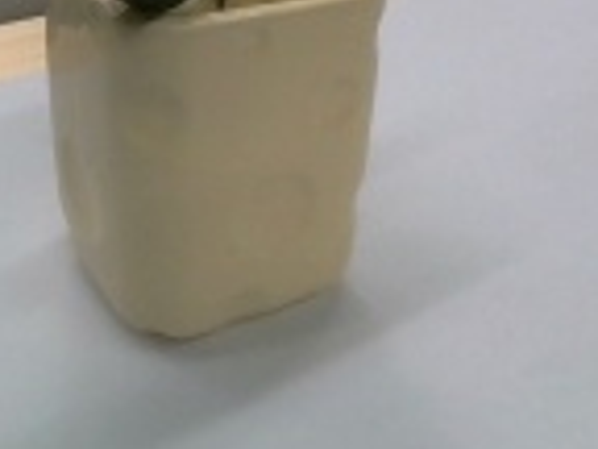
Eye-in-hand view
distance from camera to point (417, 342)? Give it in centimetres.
about 28.7 cm
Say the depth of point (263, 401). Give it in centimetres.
about 26.4 cm
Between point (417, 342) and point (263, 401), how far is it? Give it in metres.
about 0.054 m
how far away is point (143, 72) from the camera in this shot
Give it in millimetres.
about 216 mm
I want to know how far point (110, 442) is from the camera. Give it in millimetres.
about 247 mm
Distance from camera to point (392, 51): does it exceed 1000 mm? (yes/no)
no
